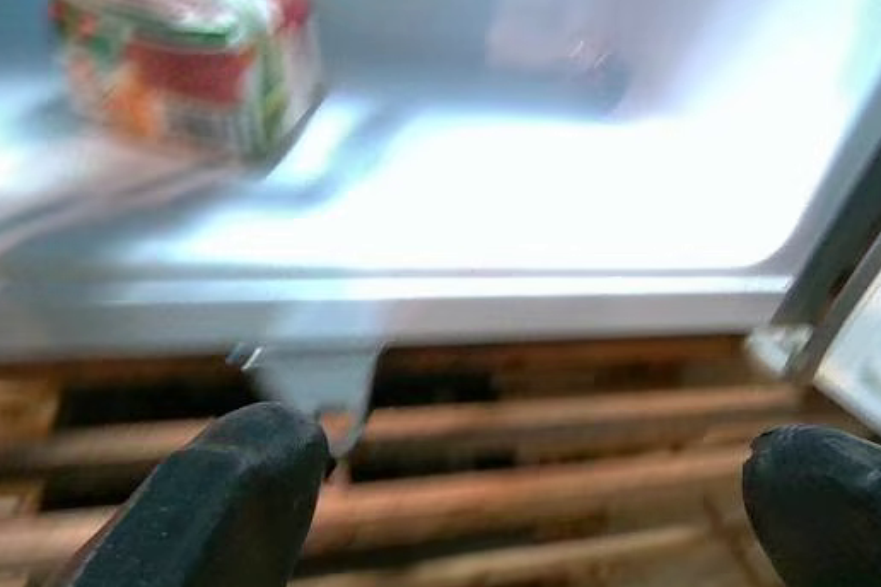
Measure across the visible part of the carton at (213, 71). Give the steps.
True span ≈ 9.6 cm
Opposite edges: (65, 71), (320, 71)
Span in the image = 320 − 65 = 255 px
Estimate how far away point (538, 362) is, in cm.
26.1
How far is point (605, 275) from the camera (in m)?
0.239
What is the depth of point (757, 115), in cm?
26.3
